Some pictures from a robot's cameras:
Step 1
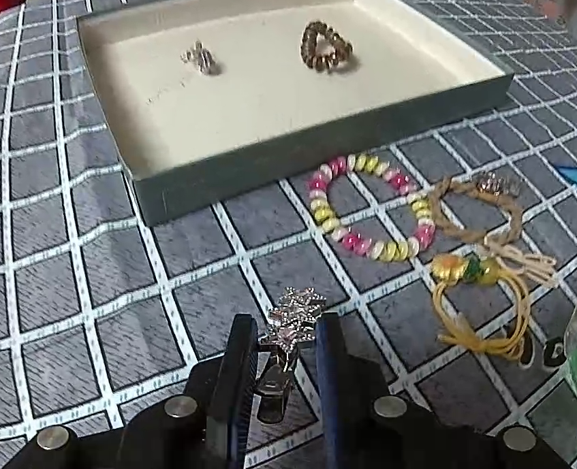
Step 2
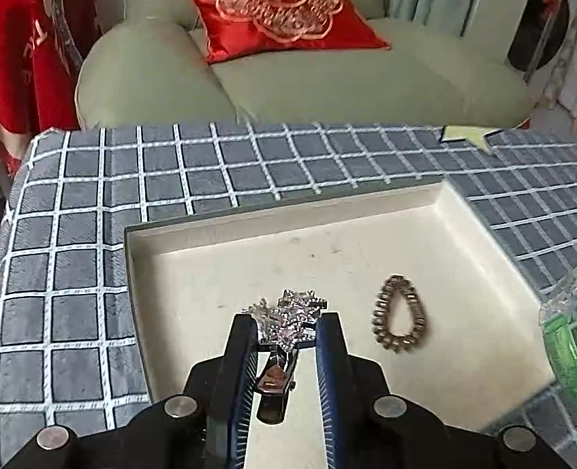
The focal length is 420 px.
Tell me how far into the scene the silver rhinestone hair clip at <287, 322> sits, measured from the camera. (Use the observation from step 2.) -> 5.2 in.
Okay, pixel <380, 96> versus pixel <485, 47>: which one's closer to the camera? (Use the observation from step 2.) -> Pixel <380, 96>.
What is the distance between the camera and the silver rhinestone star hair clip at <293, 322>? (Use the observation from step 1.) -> 5.2 in.
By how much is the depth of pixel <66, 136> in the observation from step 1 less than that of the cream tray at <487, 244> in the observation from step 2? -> 3.9 in.
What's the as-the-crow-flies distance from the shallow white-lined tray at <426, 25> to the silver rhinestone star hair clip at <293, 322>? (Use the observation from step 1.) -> 12.9 in.
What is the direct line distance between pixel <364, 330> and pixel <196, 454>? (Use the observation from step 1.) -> 4.9 in.
